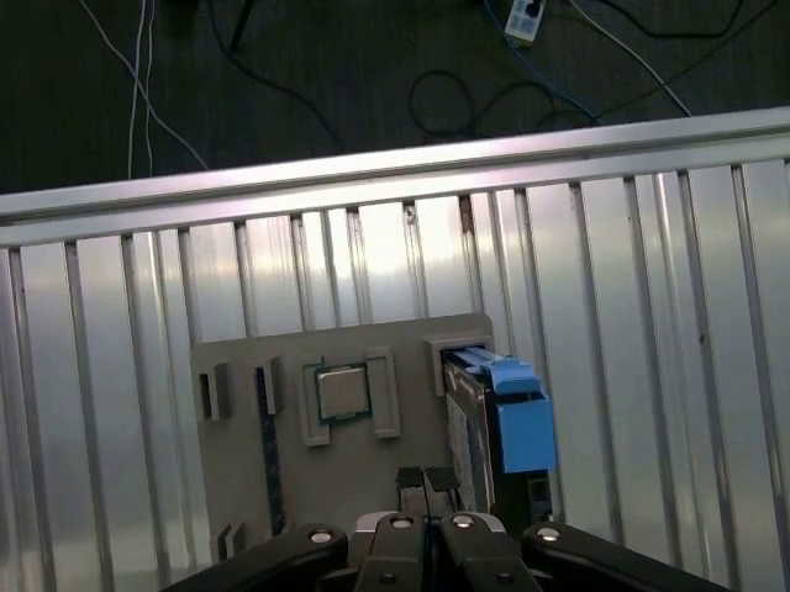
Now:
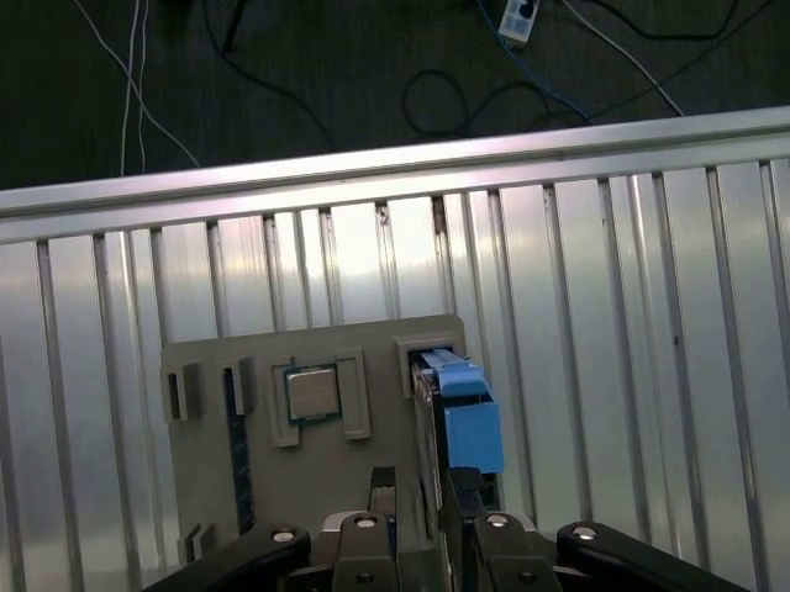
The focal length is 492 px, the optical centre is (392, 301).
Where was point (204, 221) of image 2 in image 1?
[231, 221]
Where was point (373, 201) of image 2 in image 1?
[400, 201]
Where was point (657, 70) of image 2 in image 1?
[663, 69]
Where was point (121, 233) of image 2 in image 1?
[149, 234]
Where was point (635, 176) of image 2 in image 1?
[660, 175]
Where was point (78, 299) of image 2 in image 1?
[107, 299]
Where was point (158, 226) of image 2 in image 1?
[186, 226]
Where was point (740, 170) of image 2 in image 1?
[765, 168]
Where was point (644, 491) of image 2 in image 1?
[672, 488]
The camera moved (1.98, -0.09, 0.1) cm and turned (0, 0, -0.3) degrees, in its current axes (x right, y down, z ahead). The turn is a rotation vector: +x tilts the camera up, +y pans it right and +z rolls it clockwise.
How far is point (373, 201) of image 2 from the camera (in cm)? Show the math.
Match in image 1: (400, 201)
Lens distortion: small
Without the rotation = (400, 201) rotated by (0, 0, 0.3) degrees = (401, 201)
Parallax in x = 401 - 373 = 28 px
Pixels from centre = 401 - 392 = 9 px
Depth = (focal length × move right - pixels from centre × move ahead) / parallax = (492 × 1.98 - 9 × 0.1) / 28 = (974.16 - 0.9) / 28 = 973.26 / 28 = 34.8 cm
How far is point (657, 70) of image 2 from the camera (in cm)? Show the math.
Match in image 1: (663, 69)
Lens distortion: small
Without the rotation = (663, 69) rotated by (0, 0, 0.3) degrees = (664, 70)
Parallax in x = 664 - 657 = 7 px, too small to triangulate
Estimated depth ≈ 120.5 cm
